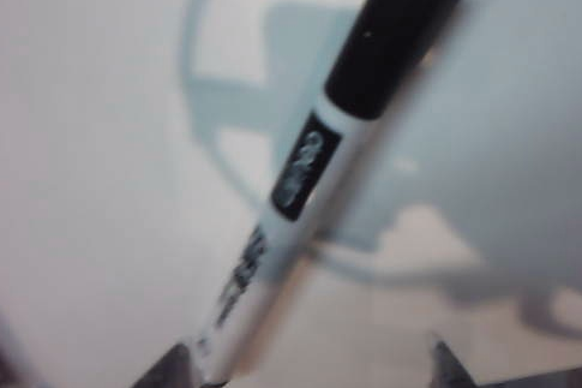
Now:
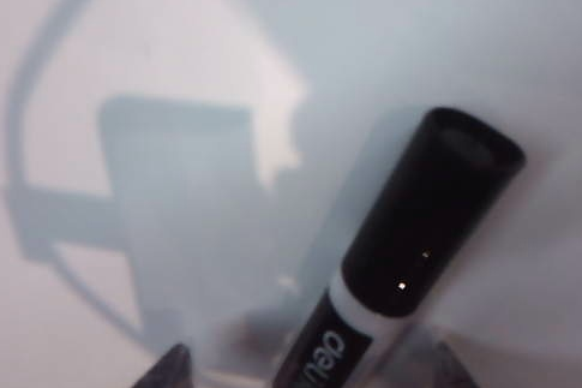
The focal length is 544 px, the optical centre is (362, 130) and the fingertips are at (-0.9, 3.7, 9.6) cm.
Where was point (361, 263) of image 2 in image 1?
[338, 77]
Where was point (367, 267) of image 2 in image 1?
[341, 78]
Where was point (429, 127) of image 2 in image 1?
out of view
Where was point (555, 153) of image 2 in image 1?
out of view
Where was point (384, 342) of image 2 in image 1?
[353, 140]
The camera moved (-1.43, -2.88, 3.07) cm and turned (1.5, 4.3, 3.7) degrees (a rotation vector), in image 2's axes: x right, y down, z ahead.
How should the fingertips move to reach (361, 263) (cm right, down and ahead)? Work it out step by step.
Same point in image 1: (338, 77)
Lens distortion: small
Without the rotation = (338, 77) rotated by (-1.5, -4.3, -3.7) degrees = (294, 94)
Disparity in y = 94 - 263 = -169 px
Pixels from centre = 94 - 130 = -36 px
Depth = (focal length * move down - pixels from centre * move ahead) / disparity = (544 * (-2.88) - (-36) * 3.07) / (-169) = (-1566.72 - (-110.52)) / (-169) = -1456.2 / (-169) = 8.6 cm
Right of the camera = (x - centre x) * depth / focal length = (361 - 362) * 8.6 / 544 = 0.0 cm
Down from the camera = (y - centre y) * depth / focal length = (263 - 130) * 8.6 / 544 = 2.1 cm
Offset = (right, down, depth) - fingertips = (0.0, 2.1, 8.6) - (-0.9, 3.7, 9.6) = (0.9, -1.6, -1.0) cm
Would closing now pinch that exact spot? no
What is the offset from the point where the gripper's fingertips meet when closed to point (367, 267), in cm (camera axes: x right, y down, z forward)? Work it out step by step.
Same point in image 1: (341, 78)
Lens distortion: small
Without the rotation = (341, 78) rotated by (-1.5, -4.3, -3.7) degrees = (297, 95)
Disparity in y = 95 - 267 = -172 px
Pixels from centre = 95 - 130 = -35 px
Depth = (focal length * move down - pixels from centre * move ahead) / disparity = (544 * (-2.88) - (-35) * 3.07) / (-172) = (-1566.72 - (-107.45)) / (-172) = -1459.27 / (-172) = 8.5 cm
Right of the camera = (x - centre x) * depth / focal length = (367 - 362) * 8.5 / 544 = 0.1 cm
Down from the camera = (y - centre y) * depth / focal length = (267 - 130) * 8.5 / 544 = 2.1 cm
Offset = (right, down, depth) - fingertips = (0.1, 2.1, 8.5) - (-0.9, 3.7, 9.6) = (1.0, -1.6, -1.1) cm
Would closing now pinch that exact spot? no
